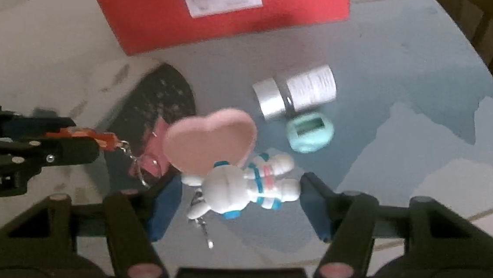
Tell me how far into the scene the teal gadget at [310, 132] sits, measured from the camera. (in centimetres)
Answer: The teal gadget at [310, 132] sits 24.0 cm from the camera.
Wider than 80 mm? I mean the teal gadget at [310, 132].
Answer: No.
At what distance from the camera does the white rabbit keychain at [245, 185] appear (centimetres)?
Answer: The white rabbit keychain at [245, 185] has a depth from the camera of 14.5 cm.
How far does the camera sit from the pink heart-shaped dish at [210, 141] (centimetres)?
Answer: In camera coordinates, the pink heart-shaped dish at [210, 141] has a depth of 24.2 cm.
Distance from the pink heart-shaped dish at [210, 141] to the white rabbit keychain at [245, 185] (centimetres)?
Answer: The distance from the white rabbit keychain at [245, 185] to the pink heart-shaped dish at [210, 141] is 10.0 cm.
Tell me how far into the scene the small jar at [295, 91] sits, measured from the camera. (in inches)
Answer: The range from the camera to the small jar at [295, 91] is 9.9 in.
